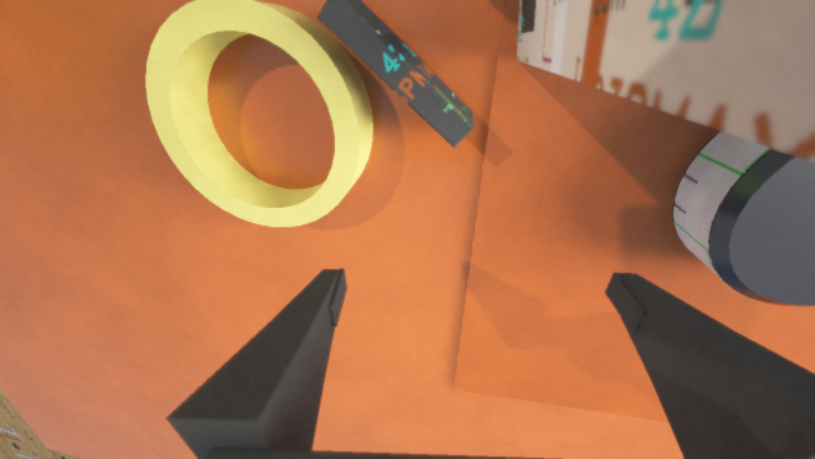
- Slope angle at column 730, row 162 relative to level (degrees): 90
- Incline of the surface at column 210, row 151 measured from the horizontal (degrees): 90
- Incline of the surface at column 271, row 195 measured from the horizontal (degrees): 90
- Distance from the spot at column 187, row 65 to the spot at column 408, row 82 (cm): 10.1
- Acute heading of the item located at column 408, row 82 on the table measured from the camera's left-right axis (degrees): 41
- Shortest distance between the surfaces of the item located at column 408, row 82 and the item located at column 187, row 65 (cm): 0.8
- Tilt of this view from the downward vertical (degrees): 31
